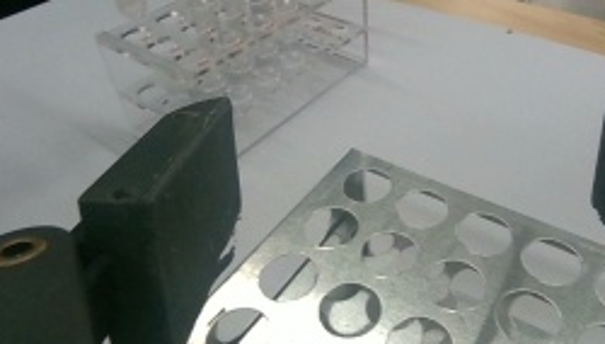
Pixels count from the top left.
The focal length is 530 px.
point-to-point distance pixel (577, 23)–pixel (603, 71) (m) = 0.121
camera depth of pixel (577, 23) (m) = 0.452
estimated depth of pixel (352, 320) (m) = 0.162
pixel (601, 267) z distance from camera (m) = 0.154
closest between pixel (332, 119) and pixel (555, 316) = pixel (555, 316)
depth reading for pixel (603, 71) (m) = 0.355
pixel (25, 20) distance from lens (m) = 0.507
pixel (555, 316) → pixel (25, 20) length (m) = 0.514
